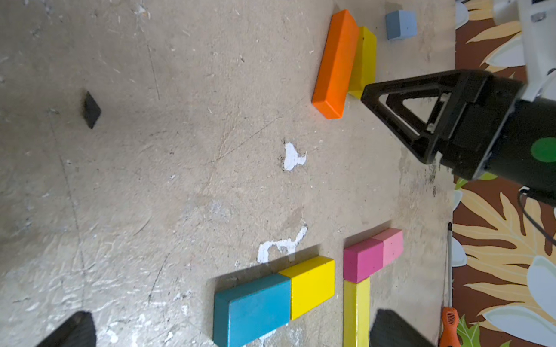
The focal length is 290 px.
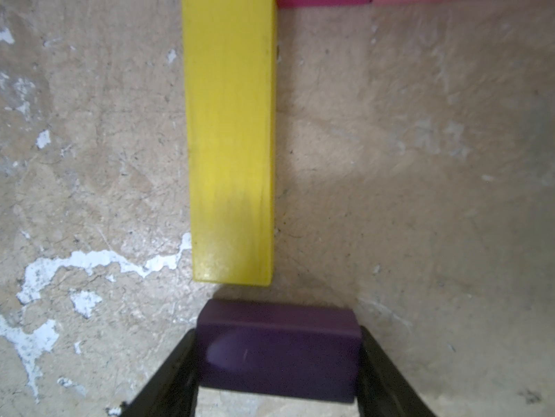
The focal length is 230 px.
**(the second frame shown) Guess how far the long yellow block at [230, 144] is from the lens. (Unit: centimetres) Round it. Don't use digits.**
eight centimetres

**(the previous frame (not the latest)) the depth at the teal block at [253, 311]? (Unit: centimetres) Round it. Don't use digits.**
nineteen centimetres

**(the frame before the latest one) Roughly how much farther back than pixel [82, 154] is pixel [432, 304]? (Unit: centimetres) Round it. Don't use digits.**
forty-four centimetres

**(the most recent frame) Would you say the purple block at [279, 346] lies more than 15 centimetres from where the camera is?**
nope

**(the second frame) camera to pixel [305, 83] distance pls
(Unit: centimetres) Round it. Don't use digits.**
eight centimetres

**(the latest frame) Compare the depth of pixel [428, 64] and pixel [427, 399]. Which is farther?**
pixel [427, 399]

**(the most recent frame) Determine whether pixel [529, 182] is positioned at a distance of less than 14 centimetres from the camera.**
yep

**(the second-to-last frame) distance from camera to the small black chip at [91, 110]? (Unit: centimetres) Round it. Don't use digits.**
twelve centimetres

